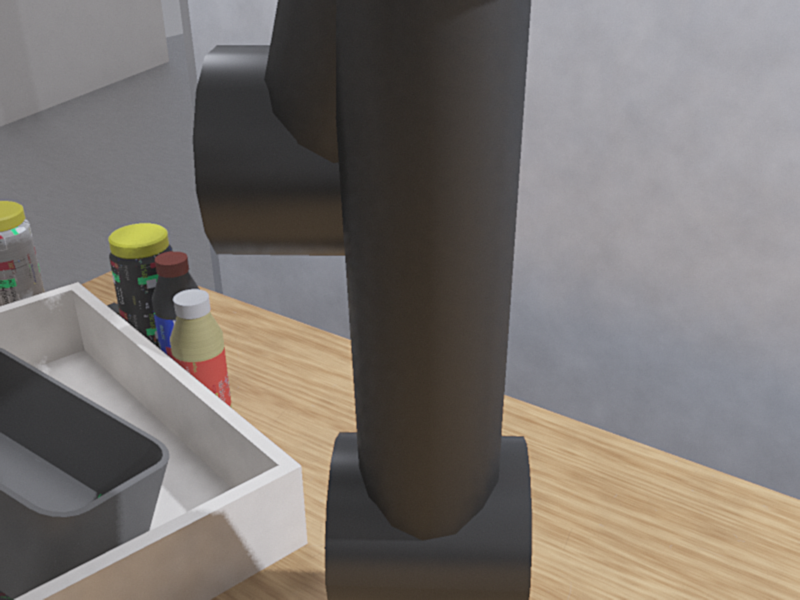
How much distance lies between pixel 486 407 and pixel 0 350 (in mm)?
468

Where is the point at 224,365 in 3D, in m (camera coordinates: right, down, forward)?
(-0.158, 0.059, 0.789)

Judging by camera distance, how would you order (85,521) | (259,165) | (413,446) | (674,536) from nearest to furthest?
(259,165), (413,446), (85,521), (674,536)

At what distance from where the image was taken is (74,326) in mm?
910

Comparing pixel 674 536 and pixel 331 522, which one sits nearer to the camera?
pixel 331 522

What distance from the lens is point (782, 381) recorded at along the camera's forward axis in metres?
0.851

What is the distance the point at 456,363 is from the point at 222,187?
130 millimetres

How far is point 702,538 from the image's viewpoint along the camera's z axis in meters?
0.675

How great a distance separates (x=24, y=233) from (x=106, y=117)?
158.04 inches

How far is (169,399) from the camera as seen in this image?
776 millimetres

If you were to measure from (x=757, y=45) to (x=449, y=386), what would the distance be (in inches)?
20.14

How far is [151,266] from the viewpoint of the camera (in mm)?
848

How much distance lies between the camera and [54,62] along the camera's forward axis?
4.810 m

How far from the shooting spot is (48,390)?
699 millimetres

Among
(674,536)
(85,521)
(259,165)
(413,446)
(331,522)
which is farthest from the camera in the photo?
(674,536)

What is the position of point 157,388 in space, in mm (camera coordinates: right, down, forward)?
(-219, 80, 790)

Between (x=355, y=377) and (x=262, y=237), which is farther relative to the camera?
(x=355, y=377)

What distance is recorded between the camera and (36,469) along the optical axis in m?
0.704

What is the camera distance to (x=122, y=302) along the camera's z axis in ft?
2.847

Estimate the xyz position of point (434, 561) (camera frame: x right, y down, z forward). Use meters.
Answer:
(0.018, 0.139, 0.464)

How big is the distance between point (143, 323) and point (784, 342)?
62.3 centimetres

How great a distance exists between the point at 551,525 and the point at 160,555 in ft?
0.980
